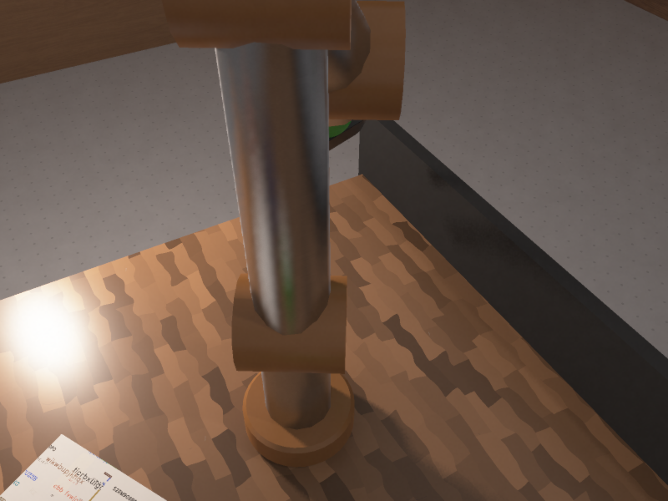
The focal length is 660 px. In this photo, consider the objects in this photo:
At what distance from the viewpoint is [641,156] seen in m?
2.132

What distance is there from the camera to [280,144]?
41.8 centimetres

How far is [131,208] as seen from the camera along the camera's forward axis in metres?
1.948

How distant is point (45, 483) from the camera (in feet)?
2.101

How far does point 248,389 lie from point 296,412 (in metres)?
0.080

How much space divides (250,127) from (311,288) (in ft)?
0.533

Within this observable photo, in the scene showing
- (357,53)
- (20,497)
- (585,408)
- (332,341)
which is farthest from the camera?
(585,408)

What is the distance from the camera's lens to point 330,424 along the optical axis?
0.672 meters

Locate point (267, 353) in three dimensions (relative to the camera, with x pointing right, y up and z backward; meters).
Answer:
(-0.057, -0.089, -0.569)

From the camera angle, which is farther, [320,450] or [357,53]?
[320,450]

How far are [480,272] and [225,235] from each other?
1.175ft

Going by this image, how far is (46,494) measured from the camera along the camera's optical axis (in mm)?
632

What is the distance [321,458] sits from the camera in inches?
26.39

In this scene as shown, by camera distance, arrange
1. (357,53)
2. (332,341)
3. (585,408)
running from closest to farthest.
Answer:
(357,53) → (332,341) → (585,408)

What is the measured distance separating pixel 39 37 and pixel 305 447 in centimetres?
230.9

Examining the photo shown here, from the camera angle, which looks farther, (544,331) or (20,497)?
(544,331)

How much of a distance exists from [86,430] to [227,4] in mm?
531

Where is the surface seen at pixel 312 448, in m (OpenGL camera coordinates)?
(-0.021, -0.197, -0.654)

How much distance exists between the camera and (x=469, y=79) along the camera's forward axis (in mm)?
2493

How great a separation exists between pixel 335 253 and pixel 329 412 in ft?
0.909

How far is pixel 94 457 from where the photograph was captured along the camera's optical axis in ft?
2.164

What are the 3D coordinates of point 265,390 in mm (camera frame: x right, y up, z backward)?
(-68, -139, -653)
